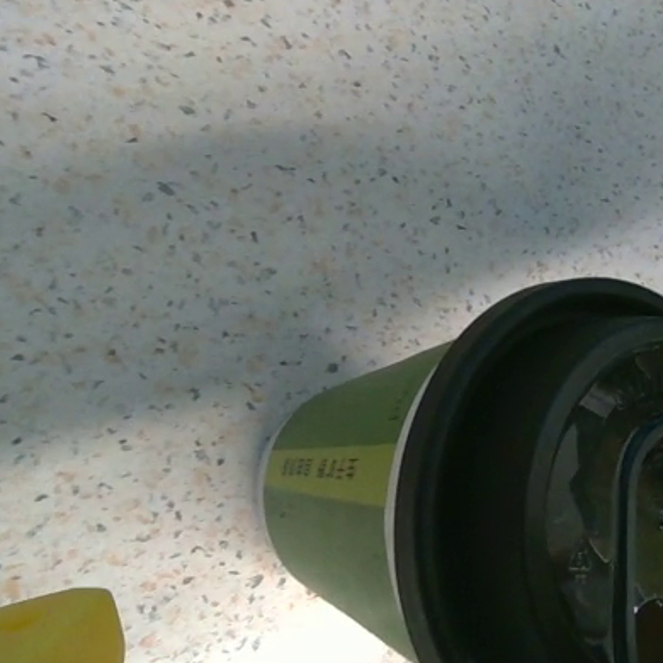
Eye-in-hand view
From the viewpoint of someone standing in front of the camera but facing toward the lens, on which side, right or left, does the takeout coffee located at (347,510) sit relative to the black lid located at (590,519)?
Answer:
right
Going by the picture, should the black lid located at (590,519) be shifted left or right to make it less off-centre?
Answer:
left
